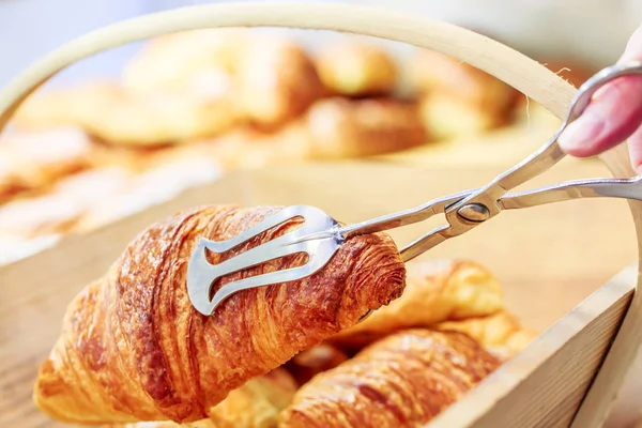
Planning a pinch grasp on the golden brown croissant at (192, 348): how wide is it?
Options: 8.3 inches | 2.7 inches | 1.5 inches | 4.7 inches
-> 2.7 inches
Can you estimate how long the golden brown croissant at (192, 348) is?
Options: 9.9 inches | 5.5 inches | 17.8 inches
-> 5.5 inches
